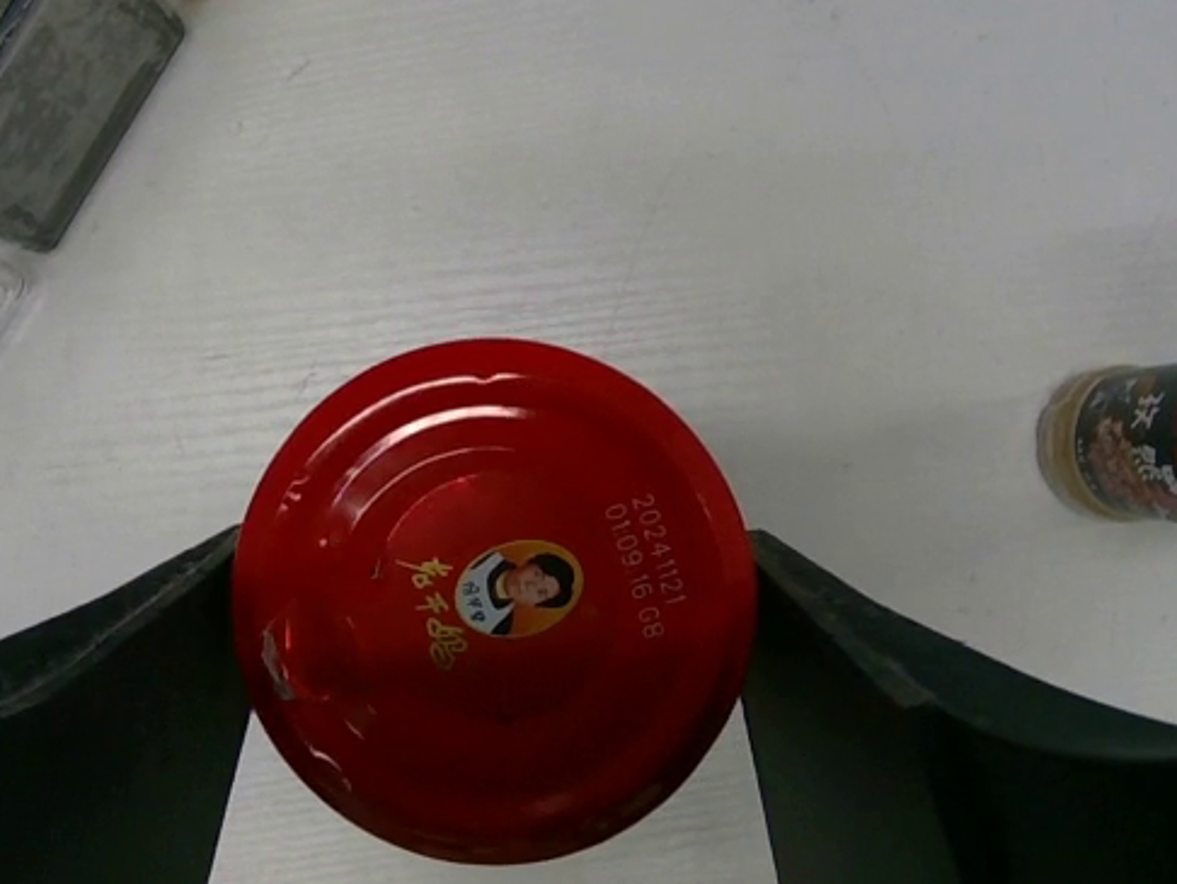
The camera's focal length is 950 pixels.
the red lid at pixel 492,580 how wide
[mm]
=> Approximately 65 mm
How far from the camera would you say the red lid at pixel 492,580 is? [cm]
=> Approximately 11.4 cm
